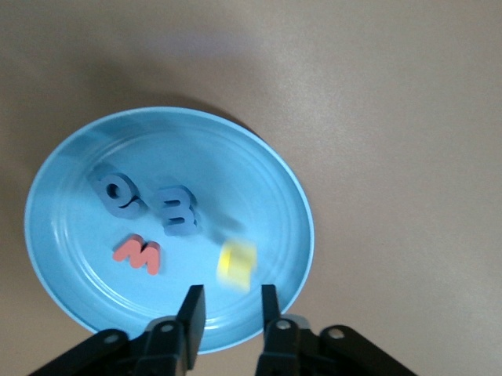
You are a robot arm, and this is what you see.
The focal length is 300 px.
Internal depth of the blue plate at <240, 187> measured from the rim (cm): 1.9 cm
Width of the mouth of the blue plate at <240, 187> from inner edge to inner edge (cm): 18.6 cm
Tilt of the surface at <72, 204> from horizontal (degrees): 21 deg
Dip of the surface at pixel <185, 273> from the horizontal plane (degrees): 1 deg
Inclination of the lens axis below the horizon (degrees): 70 deg
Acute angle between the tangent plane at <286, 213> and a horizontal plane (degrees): 21 deg
